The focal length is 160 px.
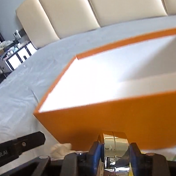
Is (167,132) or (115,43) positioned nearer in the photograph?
(167,132)

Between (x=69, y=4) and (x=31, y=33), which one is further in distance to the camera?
(x=31, y=33)

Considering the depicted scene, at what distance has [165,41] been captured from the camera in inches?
13.06

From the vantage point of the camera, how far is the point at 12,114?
0.664 m

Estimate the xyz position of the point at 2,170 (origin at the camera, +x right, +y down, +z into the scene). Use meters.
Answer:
(-0.263, 0.225, 0.395)

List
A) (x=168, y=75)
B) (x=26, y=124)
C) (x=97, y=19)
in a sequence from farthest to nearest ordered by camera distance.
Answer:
(x=97, y=19) > (x=26, y=124) > (x=168, y=75)

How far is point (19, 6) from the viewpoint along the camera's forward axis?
4.615 ft

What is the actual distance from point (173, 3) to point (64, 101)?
0.745 metres

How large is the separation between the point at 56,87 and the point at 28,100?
370mm

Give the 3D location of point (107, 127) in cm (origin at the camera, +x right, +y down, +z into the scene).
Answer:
(2.9, 5.9, 24.6)

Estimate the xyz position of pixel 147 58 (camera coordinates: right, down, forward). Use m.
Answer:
(0.141, -0.073, 0.376)

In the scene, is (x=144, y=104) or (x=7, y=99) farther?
(x=7, y=99)

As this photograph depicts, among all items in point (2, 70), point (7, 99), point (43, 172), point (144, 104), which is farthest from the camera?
point (2, 70)

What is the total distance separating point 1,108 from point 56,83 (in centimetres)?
61.8

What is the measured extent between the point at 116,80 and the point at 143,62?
97mm

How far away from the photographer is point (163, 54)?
0.353 metres

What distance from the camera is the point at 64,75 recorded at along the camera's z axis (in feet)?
1.274

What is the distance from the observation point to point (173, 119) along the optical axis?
0.190m

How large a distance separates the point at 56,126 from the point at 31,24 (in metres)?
1.484

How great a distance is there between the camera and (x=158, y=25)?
0.690 metres

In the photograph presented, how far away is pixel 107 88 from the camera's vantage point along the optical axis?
455 millimetres

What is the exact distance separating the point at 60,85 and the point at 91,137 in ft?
0.480

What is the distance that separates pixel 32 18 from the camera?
142.3 centimetres
